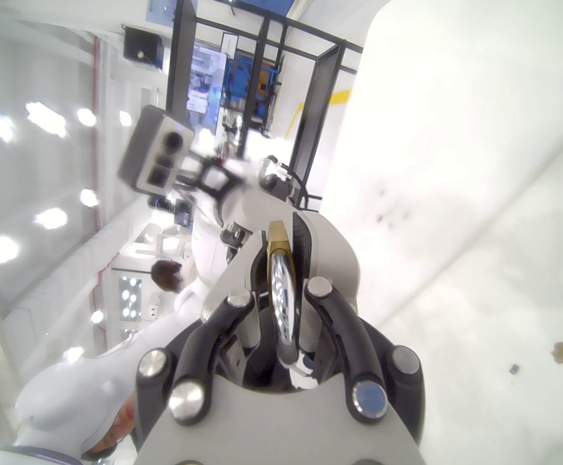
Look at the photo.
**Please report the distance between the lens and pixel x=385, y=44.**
Roughly 362 mm

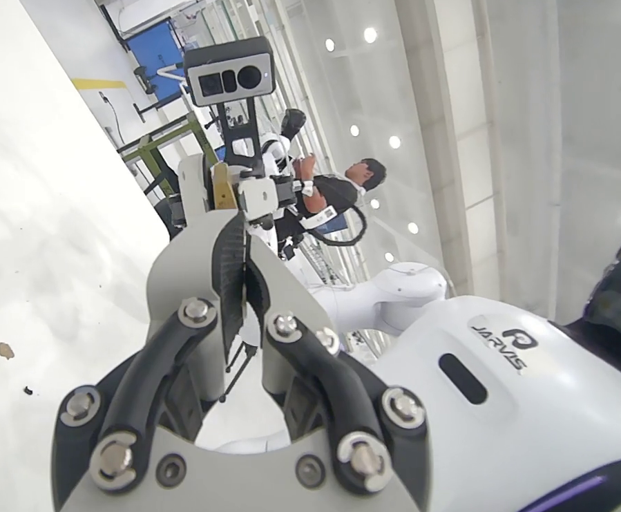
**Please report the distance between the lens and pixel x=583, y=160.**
Roughly 3150 mm

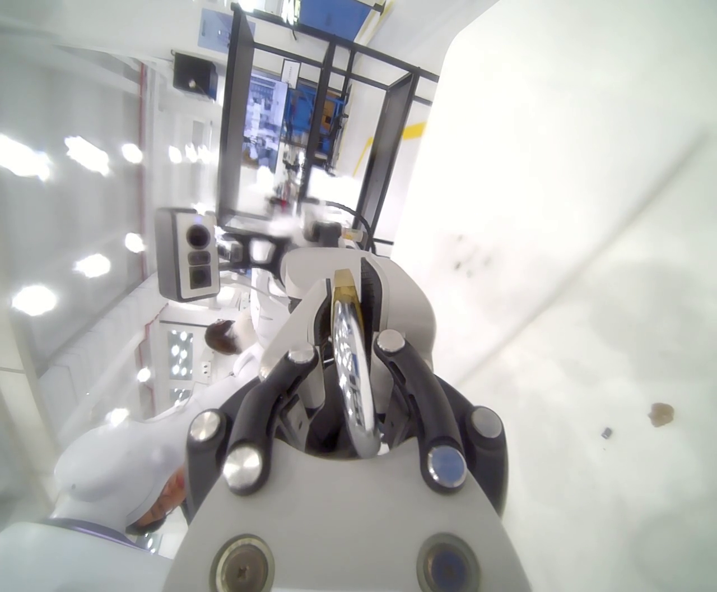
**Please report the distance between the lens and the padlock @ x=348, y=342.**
Roughly 94 mm

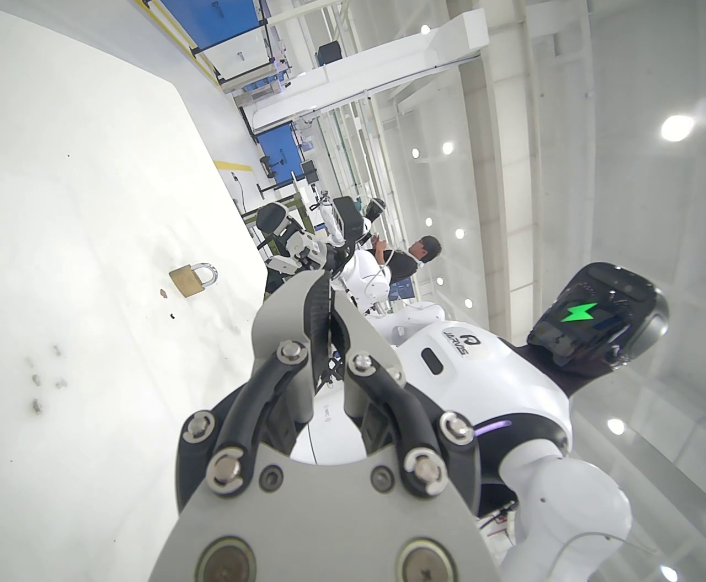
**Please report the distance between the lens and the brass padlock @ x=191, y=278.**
Roughly 391 mm

